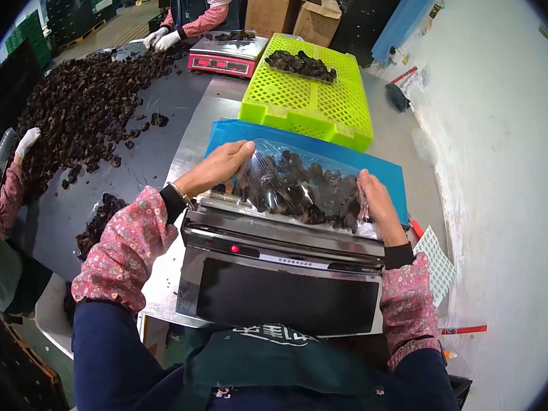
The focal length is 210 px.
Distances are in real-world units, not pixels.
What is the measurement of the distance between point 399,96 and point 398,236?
973 mm

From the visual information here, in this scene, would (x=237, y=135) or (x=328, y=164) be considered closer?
(x=328, y=164)

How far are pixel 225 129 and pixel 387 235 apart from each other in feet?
1.31

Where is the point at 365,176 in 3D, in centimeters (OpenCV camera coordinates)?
(16.9, -5.4, 36.2)

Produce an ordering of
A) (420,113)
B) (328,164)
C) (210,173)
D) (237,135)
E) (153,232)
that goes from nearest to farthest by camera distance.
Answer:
(153,232) < (210,173) < (328,164) < (237,135) < (420,113)

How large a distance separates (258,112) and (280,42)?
424 mm

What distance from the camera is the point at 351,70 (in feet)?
2.10

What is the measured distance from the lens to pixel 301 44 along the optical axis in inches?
25.66

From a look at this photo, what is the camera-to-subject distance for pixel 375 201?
336mm

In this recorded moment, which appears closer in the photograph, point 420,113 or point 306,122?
point 306,122

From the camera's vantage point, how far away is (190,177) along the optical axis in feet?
0.95

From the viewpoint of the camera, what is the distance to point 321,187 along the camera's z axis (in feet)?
1.22

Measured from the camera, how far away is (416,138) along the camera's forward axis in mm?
785

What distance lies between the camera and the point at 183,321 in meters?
0.43

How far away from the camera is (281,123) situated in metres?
0.50

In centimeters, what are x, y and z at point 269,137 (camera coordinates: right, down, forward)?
(-1.1, -15.4, 45.8)

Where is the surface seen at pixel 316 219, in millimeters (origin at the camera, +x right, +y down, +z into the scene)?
(75, 25, 366)

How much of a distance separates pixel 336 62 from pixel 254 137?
1.705ft

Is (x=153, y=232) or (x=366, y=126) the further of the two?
(x=366, y=126)

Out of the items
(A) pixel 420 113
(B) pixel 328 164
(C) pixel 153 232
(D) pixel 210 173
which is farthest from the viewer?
(A) pixel 420 113

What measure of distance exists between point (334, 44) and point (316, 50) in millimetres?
986

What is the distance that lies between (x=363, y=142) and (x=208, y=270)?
50.2cm

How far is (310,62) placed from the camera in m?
0.54
